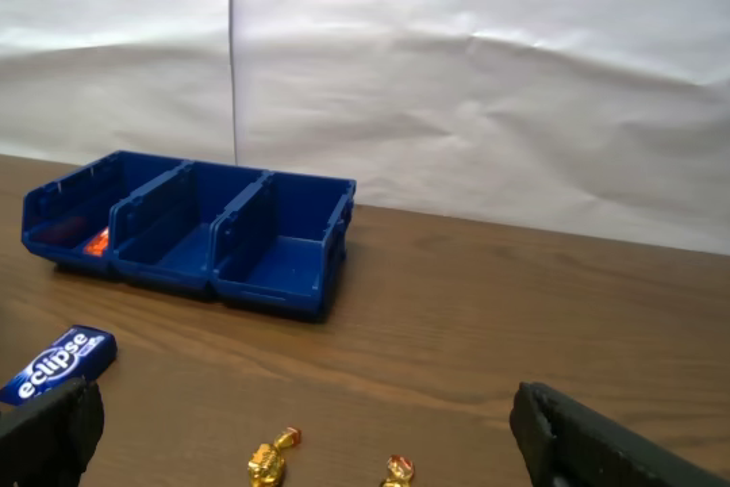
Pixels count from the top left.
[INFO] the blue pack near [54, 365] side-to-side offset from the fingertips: left 0.178m
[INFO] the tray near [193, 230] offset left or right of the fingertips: left 0.145m
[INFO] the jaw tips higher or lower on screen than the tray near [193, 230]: lower
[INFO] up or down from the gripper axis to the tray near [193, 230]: down
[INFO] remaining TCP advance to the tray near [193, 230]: 0.391m
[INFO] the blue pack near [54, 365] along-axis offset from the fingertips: 0.149m
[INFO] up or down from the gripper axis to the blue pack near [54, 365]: down
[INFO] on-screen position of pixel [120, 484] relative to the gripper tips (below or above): below
